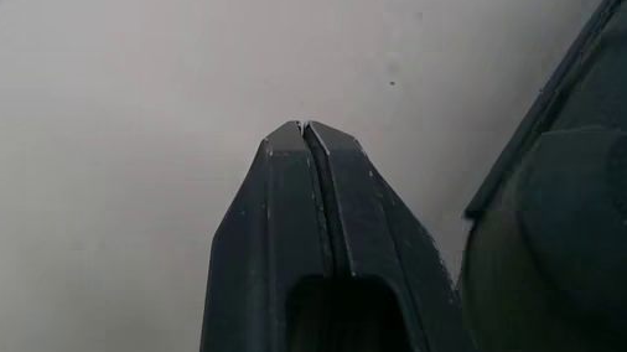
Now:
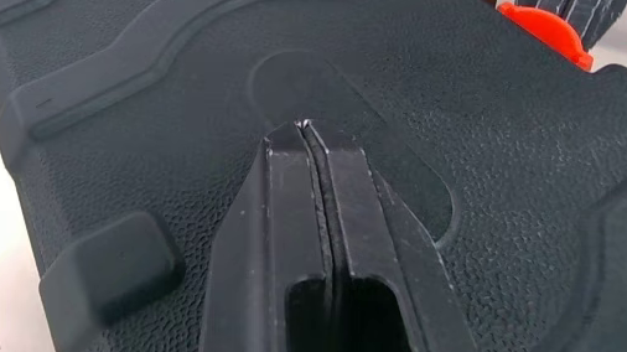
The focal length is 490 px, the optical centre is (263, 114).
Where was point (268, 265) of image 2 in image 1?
on the gripper
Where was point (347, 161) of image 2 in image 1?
on the gripper
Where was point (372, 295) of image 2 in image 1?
on the gripper
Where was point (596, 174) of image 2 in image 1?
out of view
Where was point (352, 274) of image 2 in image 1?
on the gripper
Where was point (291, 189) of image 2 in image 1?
on the gripper
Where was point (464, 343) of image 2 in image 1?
on the gripper
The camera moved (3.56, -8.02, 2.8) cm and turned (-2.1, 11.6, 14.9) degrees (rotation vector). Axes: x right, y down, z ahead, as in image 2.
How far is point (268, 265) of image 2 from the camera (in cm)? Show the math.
In image 1: it moves with the camera, so can't triangulate
Depth by eye ≈ 6.0 cm
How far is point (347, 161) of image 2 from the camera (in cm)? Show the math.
In image 1: it moves with the camera, so can't triangulate
Depth by eye ≈ 8.0 cm
